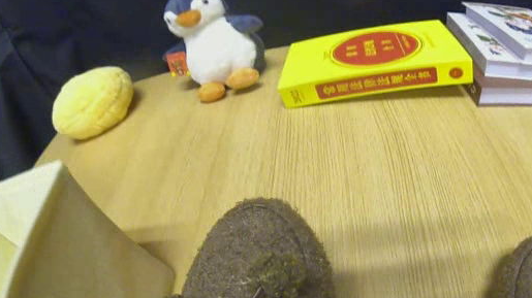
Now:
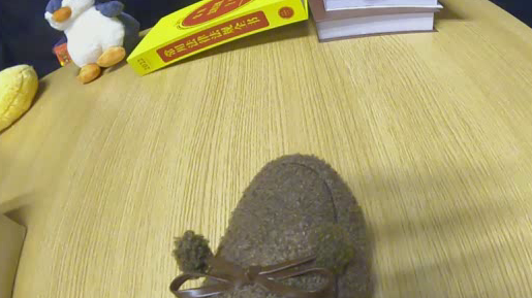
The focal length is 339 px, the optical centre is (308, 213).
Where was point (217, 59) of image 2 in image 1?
[380, 106]
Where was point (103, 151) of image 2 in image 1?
[271, 190]
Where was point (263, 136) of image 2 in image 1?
[467, 203]
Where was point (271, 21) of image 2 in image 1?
[440, 78]
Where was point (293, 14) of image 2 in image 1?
[461, 76]
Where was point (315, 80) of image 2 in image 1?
[490, 149]
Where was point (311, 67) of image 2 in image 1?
[482, 133]
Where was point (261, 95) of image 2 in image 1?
[448, 157]
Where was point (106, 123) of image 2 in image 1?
[261, 156]
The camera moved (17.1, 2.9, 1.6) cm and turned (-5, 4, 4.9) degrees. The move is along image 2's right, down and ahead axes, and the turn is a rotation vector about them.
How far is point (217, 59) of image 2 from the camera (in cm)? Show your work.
In image 1: (380, 106)
Lens distortion: too large to triangulate
Depth by eye ≈ 39.5 cm
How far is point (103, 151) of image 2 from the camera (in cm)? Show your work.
In image 1: (271, 190)
Lens distortion: too large to triangulate
Depth by eye ≈ 34.1 cm
